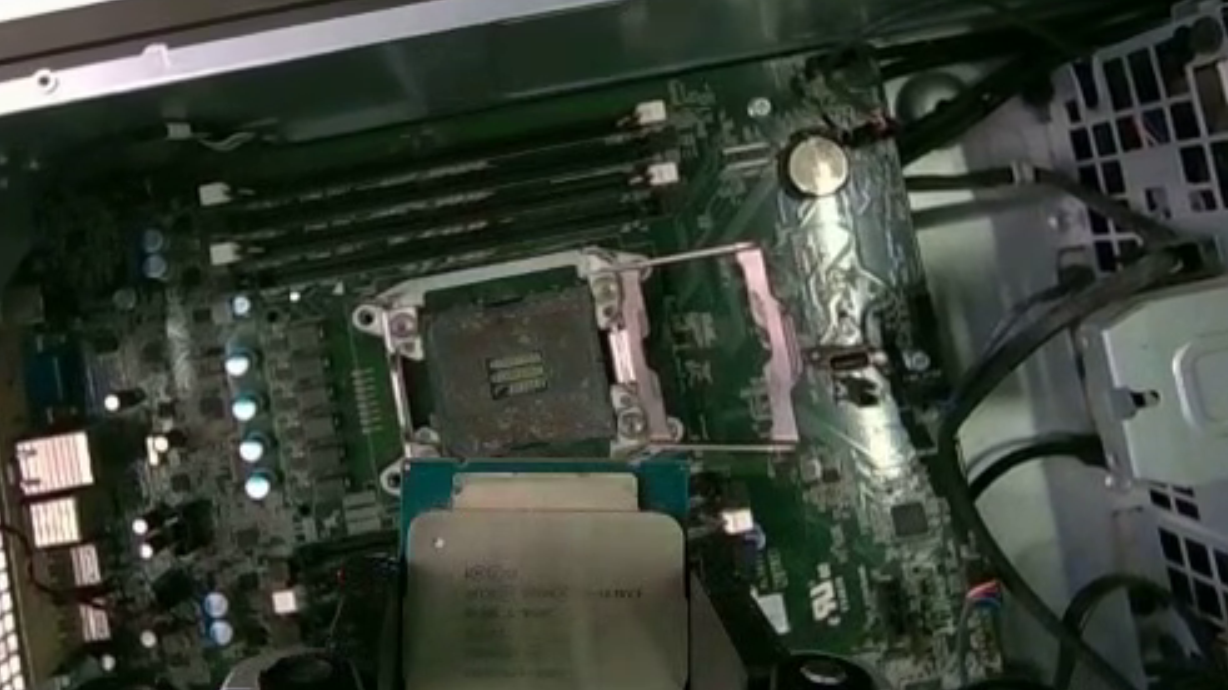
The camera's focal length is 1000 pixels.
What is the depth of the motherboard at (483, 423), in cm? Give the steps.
Real size ≈ 30.3 cm
Edges: (15, 473), (938, 376)
Size in pixels = √((938 - 15)² + (473 - 376)²) = 928 px
Depth = focal length · real size / size in pixels = 1000 · 30.3 / 928 = 32.7 cm
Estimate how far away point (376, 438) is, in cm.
33.7
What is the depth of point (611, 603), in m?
0.153
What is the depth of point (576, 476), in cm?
16.5
